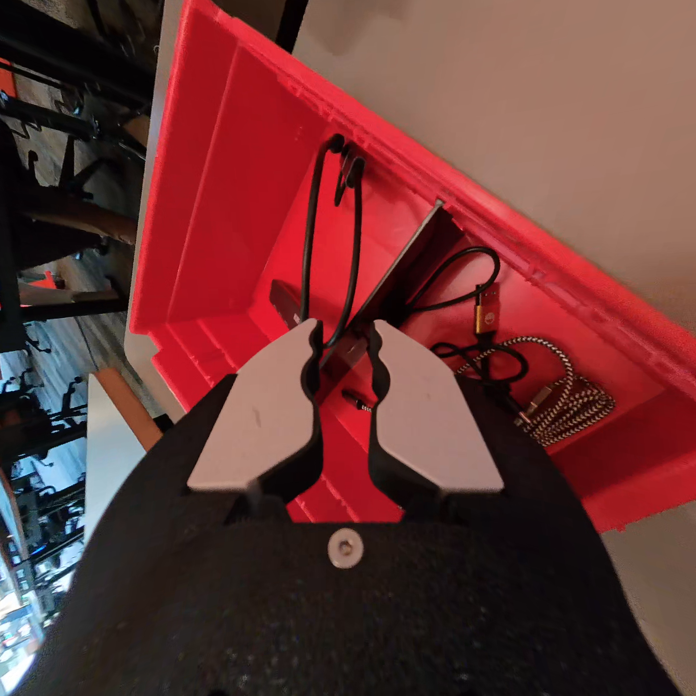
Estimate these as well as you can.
depth order the surface at [302, 85] vs the surface at [659, 620] - farther	the surface at [659, 620]
range to the surface at [21, 575]	274.1 cm
measured depth of the surface at [436, 629]	4.1 cm
depth to the surface at [54, 254]	148.1 cm
range the surface at [659, 620] to the surface at [436, 629]	24.6 cm
the surface at [87, 525] depth from viewpoint	77.6 cm
